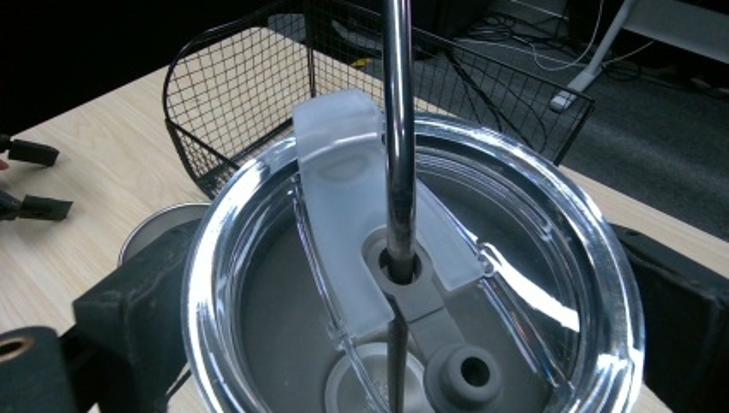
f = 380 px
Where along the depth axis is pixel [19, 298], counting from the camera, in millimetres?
342
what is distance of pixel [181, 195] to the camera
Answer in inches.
16.8
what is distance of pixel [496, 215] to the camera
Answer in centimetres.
9.1
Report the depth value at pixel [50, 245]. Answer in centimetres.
38.0
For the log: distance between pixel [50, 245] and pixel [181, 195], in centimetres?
13.2
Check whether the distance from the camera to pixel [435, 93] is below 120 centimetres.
no
